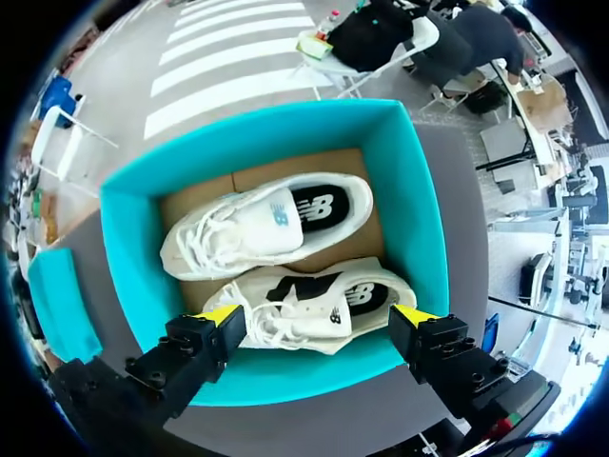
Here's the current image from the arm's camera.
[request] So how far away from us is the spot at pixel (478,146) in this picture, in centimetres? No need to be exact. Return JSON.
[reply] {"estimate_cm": 131}
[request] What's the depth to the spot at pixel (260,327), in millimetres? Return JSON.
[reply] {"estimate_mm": 205}
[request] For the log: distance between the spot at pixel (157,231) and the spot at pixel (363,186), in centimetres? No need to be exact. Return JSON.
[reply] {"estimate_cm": 30}
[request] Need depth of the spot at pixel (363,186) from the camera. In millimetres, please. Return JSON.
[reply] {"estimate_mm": 185}
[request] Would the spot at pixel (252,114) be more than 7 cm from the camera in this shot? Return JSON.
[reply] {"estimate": true}
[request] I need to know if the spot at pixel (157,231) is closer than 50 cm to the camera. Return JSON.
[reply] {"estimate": true}
